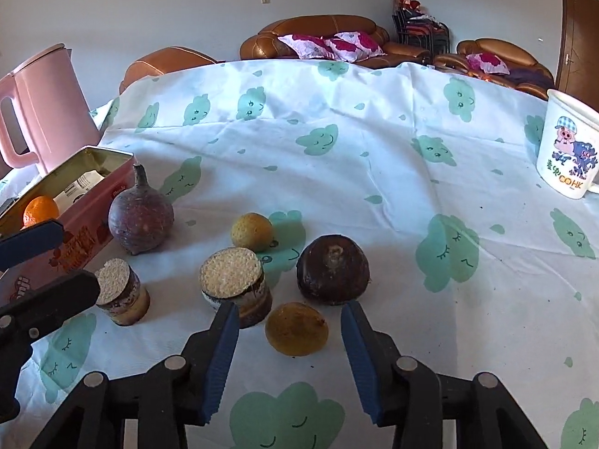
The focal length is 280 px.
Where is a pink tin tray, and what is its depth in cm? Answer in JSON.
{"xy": [68, 241], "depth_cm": 17.5}
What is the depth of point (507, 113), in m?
0.26
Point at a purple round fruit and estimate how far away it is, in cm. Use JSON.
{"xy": [140, 218], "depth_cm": 17.2}
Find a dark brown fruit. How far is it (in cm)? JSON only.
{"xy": [333, 269], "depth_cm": 14.3}
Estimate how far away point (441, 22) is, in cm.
275.1
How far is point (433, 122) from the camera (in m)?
0.30
